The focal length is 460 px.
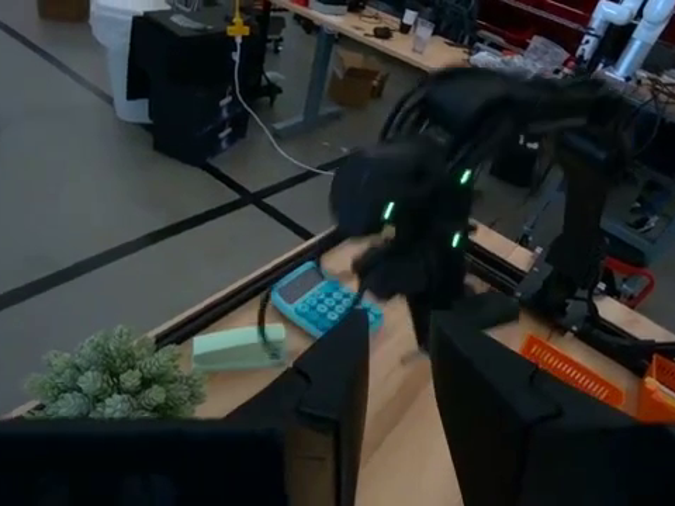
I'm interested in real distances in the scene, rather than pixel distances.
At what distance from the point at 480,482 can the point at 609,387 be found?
68.1cm

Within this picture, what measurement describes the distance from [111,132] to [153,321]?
1.428 metres

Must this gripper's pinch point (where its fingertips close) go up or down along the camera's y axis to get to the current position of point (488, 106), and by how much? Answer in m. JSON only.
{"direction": "up", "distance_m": 0.133}

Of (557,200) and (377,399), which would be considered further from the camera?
(557,200)

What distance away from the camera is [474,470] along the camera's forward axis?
0.252 ft

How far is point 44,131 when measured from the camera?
2474mm

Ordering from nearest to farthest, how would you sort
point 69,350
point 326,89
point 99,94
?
point 69,350 < point 99,94 < point 326,89

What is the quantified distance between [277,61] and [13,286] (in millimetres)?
2921

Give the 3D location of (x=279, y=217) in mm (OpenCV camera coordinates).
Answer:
(-292, -182, 2343)

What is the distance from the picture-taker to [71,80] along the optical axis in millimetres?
2964

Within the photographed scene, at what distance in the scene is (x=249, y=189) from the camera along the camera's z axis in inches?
97.37

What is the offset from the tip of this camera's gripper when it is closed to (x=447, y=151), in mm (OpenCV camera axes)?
(72, -101, 251)

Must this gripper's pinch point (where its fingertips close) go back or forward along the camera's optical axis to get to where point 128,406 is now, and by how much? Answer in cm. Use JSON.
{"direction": "forward", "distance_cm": 27.2}

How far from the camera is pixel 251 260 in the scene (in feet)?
6.683

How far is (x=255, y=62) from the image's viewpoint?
2.719 m

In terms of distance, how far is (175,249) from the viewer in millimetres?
1992

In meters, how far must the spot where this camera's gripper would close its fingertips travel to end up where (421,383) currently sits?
0.554

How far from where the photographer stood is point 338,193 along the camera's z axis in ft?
1.235

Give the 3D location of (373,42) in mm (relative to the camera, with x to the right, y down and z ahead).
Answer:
(191, -1104, 2386)

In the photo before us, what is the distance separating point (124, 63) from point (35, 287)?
1.317m

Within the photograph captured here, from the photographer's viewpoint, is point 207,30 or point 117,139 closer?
point 207,30

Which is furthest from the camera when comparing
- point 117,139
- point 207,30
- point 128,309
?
point 117,139

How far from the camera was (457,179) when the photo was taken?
1.204 ft

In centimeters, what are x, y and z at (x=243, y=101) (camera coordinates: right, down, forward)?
(-55.2, -89.9, 275.0)

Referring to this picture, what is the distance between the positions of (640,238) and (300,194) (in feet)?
5.918

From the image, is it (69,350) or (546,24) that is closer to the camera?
(69,350)

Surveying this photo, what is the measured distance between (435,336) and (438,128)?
307 millimetres
